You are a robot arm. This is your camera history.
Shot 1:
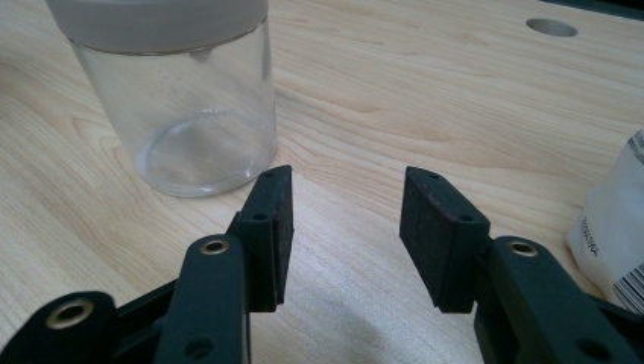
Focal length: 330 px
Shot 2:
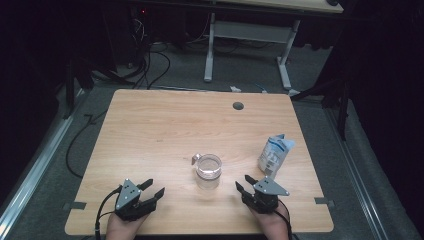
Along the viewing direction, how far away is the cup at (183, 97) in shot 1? approx. 129 mm
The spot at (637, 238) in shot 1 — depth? approx. 113 mm
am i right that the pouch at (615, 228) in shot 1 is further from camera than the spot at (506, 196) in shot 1 no
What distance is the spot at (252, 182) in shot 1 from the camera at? approx. 173 mm
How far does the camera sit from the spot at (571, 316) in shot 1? approx. 51 mm
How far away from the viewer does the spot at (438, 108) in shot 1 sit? approx. 229 mm
